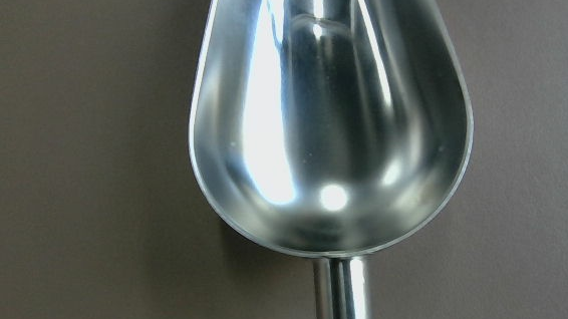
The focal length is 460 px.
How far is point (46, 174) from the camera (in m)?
0.207
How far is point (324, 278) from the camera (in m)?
0.158
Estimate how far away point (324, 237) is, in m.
0.160
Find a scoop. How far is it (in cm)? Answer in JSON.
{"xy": [331, 119], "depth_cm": 18.4}
